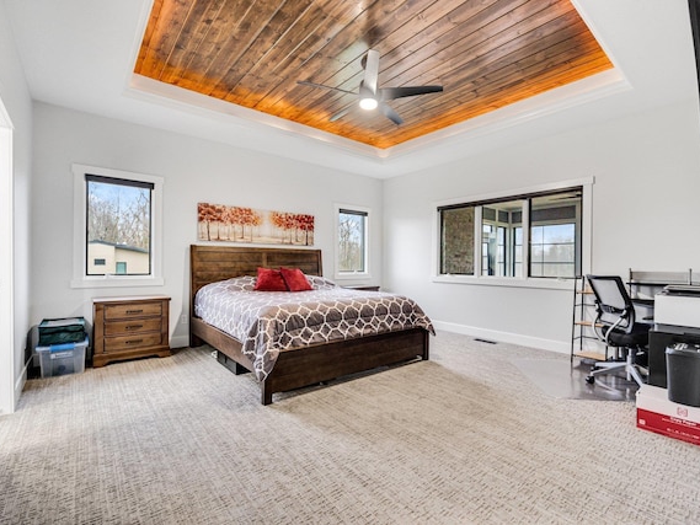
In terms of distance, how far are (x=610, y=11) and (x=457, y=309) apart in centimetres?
398

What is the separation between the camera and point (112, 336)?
381 centimetres

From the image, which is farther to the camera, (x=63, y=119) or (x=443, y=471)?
(x=63, y=119)

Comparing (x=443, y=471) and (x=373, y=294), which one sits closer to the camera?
(x=443, y=471)

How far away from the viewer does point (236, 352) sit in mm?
3297

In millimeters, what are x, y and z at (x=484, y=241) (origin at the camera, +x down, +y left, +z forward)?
(-314, -2007, 5256)

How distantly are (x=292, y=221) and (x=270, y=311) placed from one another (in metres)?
2.84

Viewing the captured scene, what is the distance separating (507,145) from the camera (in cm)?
474

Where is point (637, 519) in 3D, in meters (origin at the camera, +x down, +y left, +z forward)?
(1.12, -1.25, 1.51)

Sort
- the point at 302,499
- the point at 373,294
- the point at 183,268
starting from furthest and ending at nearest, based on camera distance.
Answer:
the point at 183,268, the point at 373,294, the point at 302,499

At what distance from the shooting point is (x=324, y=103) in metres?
4.26

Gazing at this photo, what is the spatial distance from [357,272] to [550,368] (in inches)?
141

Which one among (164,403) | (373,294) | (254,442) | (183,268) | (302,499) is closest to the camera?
(302,499)

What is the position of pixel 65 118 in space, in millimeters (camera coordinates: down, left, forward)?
(-1566, 3083, 3947)

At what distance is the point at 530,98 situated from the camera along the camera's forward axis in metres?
3.90

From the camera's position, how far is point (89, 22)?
101 inches

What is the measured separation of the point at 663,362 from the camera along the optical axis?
2.50 metres

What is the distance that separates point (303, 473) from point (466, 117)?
443 centimetres

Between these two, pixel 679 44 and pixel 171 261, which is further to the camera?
pixel 171 261

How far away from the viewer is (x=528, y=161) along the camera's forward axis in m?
4.60

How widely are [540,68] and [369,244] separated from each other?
12.8 ft

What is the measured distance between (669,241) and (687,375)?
1974 millimetres

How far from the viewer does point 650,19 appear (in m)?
2.29
